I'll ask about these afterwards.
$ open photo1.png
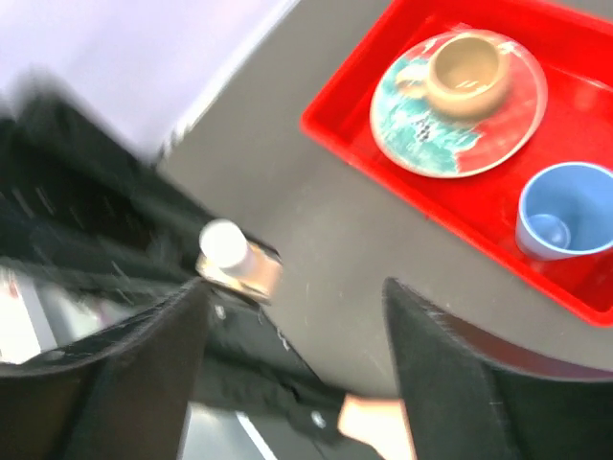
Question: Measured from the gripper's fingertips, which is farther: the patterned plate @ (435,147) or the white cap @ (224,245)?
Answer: patterned plate

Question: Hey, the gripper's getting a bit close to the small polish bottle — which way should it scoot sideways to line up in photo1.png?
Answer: left

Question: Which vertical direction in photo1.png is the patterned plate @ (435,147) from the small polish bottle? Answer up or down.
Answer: up

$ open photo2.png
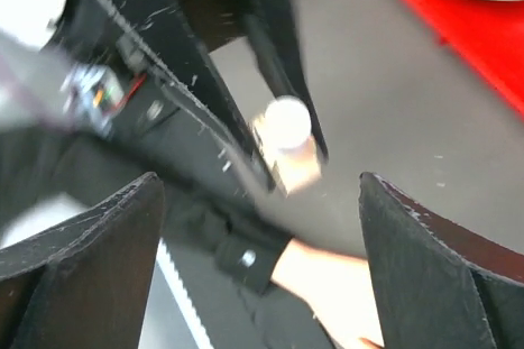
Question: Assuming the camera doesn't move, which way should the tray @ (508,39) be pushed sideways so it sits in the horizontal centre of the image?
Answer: left

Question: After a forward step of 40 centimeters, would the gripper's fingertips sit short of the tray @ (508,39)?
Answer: No

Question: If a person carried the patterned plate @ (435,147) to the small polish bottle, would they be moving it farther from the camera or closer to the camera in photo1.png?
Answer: closer

